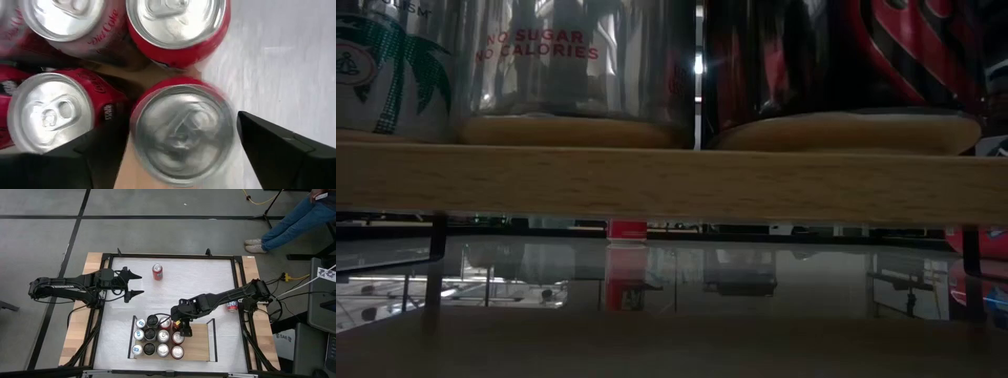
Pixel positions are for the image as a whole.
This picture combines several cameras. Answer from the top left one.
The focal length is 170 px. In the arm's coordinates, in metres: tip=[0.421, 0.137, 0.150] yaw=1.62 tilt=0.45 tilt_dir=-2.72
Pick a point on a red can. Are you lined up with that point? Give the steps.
Red can: at (181, 137)
Where the gripper would land: (184, 123)
Error right in the image ≈ 0.000 m
Error up in the image ≈ -0.005 m
Image right, in the arm's axes = (cos(yaw), sin(yaw)) = (cos(1.62), sin(1.62)) = (-0.049, 0.999)
Image up, in the arm's axes = (-sin(yaw), cos(yaw)) = (-0.999, -0.049)
Move = error right * image right + error up * image up = 0.000 * (-0.049, 0.999) + (-0.005) * (-0.999, -0.049) = (0.005, 0.000) m
New position = tip + move = (0.421, 0.137) + (0.005, 0.000) = (0.426, 0.137) m
Distance to move = sqrt(0.005^2 + 0.000^2) = 0.005 m
Lined up (within 0.02 m)? 0.005 < 0.02, so yes
